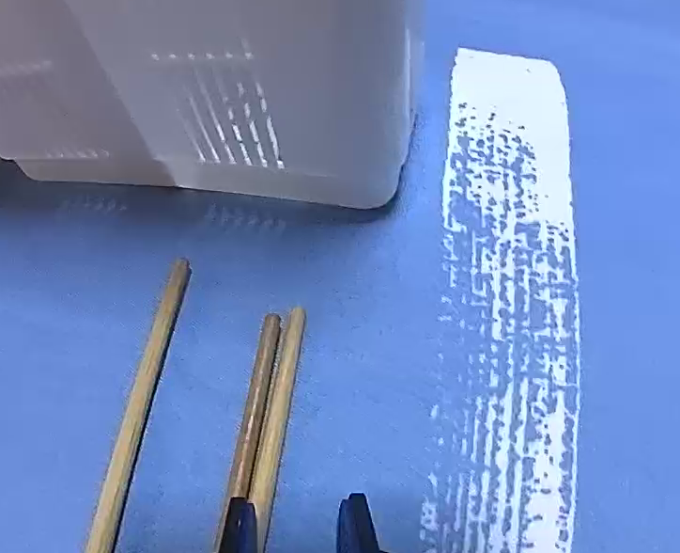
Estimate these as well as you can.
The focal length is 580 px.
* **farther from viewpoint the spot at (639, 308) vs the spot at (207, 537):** the spot at (639, 308)
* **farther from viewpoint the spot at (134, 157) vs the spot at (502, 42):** the spot at (502, 42)
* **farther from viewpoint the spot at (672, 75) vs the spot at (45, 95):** the spot at (672, 75)
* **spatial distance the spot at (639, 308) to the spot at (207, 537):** 5.1 inches
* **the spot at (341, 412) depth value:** 5.5 inches
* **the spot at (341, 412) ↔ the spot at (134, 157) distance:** 3.7 inches
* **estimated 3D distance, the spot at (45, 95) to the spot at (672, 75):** 8.5 inches
